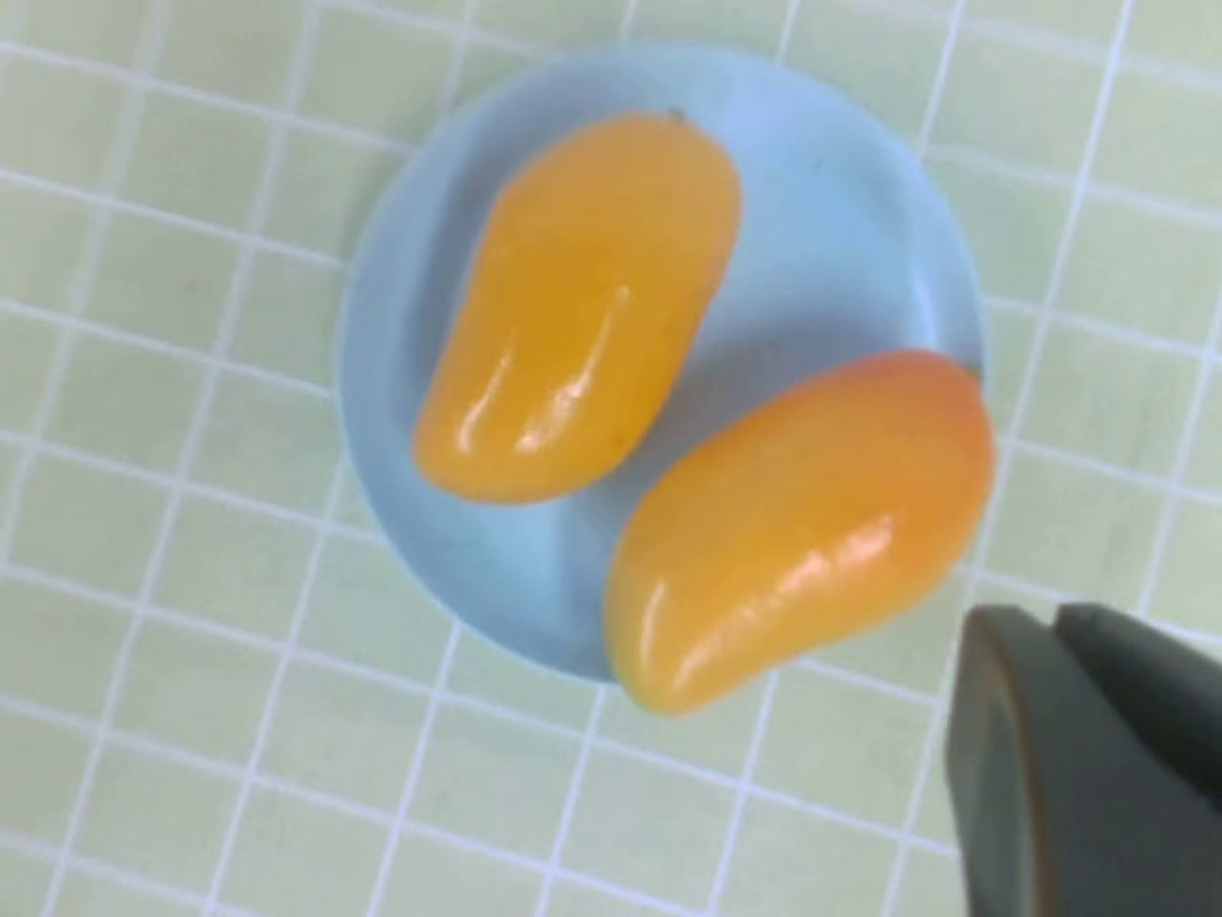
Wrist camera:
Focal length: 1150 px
> What would you say the width of the mango at [816, 516] is?
Options: 13.0 cm | 6.4 cm | 3.2 cm
6.4 cm
> Now find how far the mango at [816, 516] is from the blue plate at [850, 266].
Options: 9.9 cm | 36.1 cm | 18.9 cm
9.9 cm
> wondering how long the mango at [816, 516] is
Options: 11.4 cm | 19.1 cm
11.4 cm
